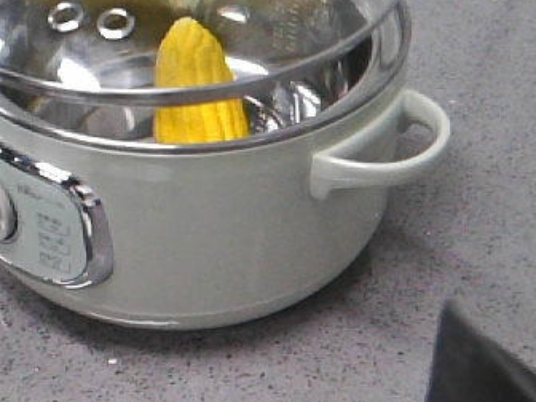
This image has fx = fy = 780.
Turn the image upside down: which of the pot handle at (x=335, y=171) or the yellow corn at (x=189, y=59) would now appear lower?
=> the yellow corn
To tow the pot handle at (x=335, y=171) over to the yellow corn at (x=189, y=59), which way should the robot drag it, left or right?
=> left
If the photo were flipped upside down, which of the yellow corn at (x=189, y=59) or the pot handle at (x=335, y=171) would end up nearer the top edge?
=> the pot handle
If some code reports x(the pot handle at (x=335, y=171)) > x(the yellow corn at (x=189, y=59)) for this photo, which way across the image, right or left, does its x-axis run?
=> right
